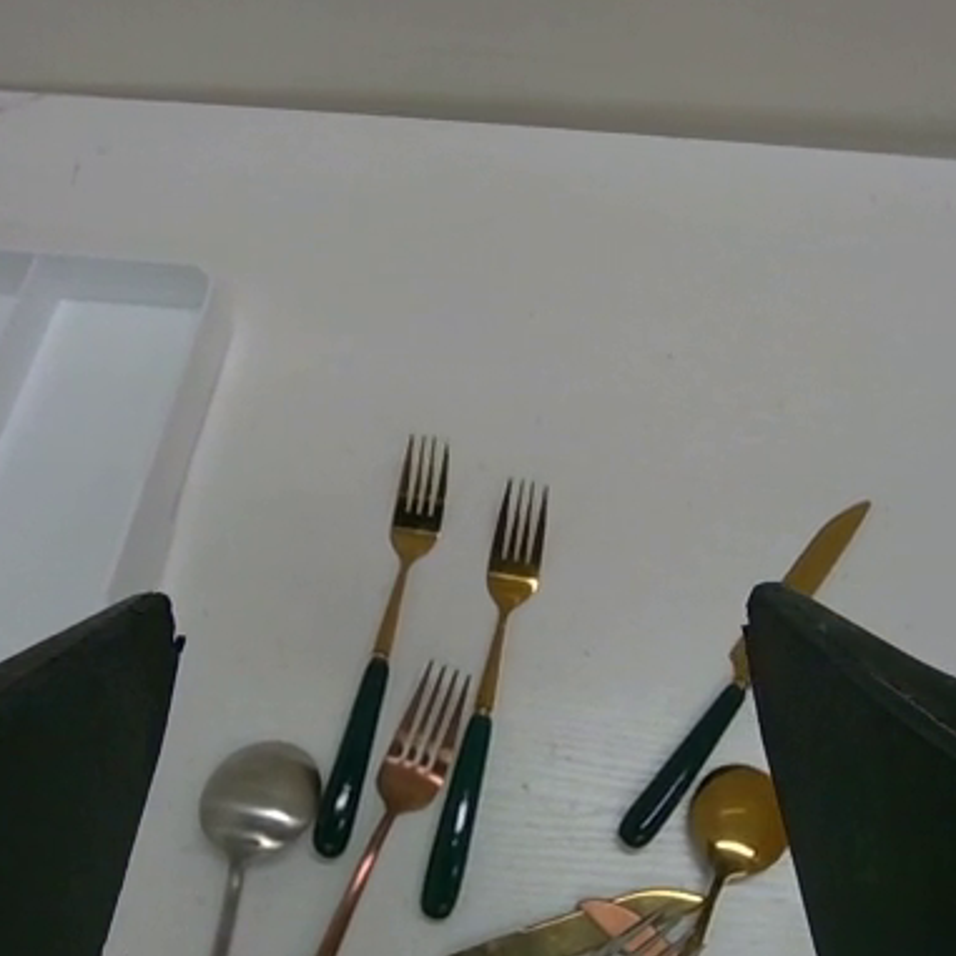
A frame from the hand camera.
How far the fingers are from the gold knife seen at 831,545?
Around 34.9 cm, I'd say.
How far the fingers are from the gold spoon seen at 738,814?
Around 29.0 cm, I'd say.
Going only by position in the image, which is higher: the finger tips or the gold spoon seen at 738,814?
The finger tips are higher in the image.
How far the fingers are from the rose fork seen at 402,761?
Around 28.4 cm, I'd say.
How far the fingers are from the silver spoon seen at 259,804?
Around 29.0 cm, I'd say.
